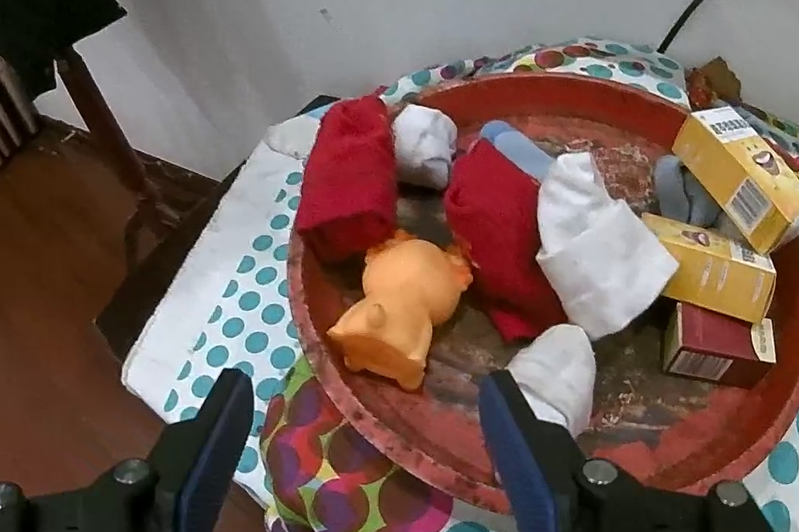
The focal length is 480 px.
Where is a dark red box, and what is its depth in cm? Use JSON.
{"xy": [718, 353], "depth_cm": 18.5}
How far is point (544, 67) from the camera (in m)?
0.393
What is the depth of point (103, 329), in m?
0.497
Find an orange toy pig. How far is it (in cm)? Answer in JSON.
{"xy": [399, 311], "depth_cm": 22.0}
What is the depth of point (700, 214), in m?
0.239
